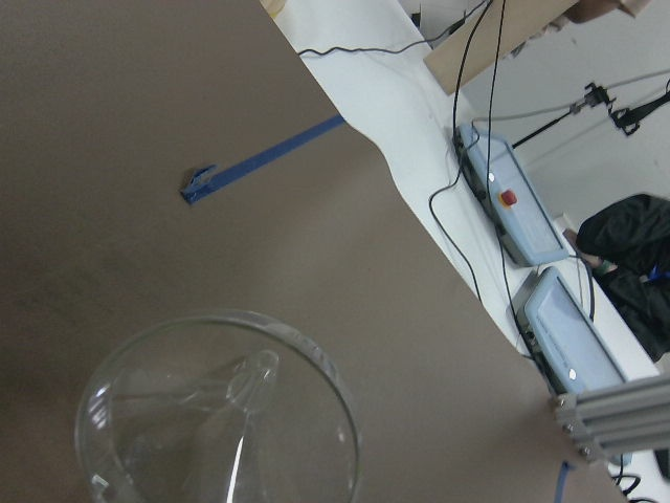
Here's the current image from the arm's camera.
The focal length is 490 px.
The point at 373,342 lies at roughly 36.1 centimetres from the camera.
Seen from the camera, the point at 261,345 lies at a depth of 28.9 centimetres.
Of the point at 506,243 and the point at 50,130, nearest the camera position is the point at 50,130.
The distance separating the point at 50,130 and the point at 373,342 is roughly 24.5 centimetres.
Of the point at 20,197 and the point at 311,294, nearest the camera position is the point at 20,197.
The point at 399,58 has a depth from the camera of 92.4 centimetres.
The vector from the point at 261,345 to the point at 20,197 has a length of 14.6 centimetres.
